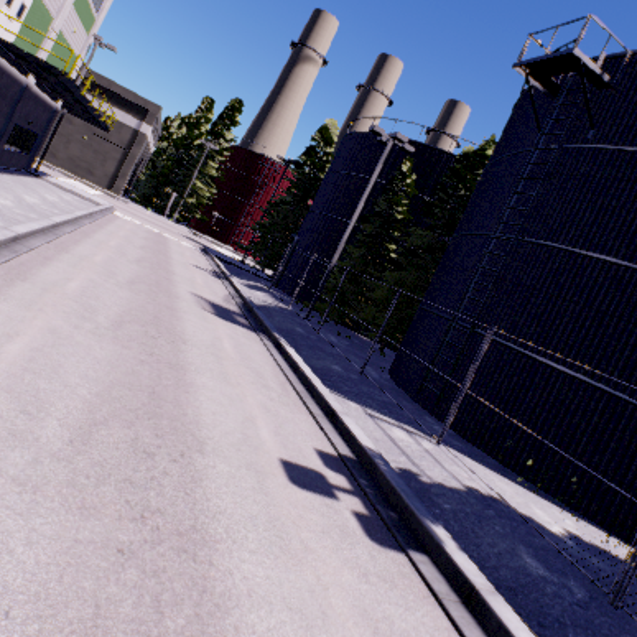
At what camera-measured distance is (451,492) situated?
33.0 feet

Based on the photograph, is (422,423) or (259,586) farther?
(422,423)

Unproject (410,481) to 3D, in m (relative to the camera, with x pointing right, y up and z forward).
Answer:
(1.72, -2.96, 10.09)

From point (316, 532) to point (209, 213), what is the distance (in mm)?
64049

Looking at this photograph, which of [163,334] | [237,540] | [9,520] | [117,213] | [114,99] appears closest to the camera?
[9,520]

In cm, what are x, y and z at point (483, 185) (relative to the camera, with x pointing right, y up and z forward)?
(627, 514, 1954)

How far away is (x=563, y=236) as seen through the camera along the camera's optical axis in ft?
47.9

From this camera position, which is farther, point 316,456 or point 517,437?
point 517,437

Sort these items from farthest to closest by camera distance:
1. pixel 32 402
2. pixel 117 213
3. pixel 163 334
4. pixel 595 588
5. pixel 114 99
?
pixel 114 99, pixel 117 213, pixel 163 334, pixel 595 588, pixel 32 402

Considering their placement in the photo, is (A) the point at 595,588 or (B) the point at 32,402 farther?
(A) the point at 595,588

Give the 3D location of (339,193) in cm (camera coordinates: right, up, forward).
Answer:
(144, 848, 3453)

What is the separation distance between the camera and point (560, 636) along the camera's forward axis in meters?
6.78

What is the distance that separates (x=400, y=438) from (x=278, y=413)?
12.3ft

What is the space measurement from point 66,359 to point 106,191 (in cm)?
5142

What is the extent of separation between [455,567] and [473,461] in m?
6.82

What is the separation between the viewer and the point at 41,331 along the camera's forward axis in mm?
8221

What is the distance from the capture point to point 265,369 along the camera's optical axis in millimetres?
12688

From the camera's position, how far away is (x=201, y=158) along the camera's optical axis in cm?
6367

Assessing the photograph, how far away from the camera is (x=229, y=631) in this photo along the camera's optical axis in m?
4.19

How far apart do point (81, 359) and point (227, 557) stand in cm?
420

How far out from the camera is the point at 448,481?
10.6 meters

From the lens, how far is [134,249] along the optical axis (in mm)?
22502

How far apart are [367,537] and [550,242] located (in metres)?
11.2
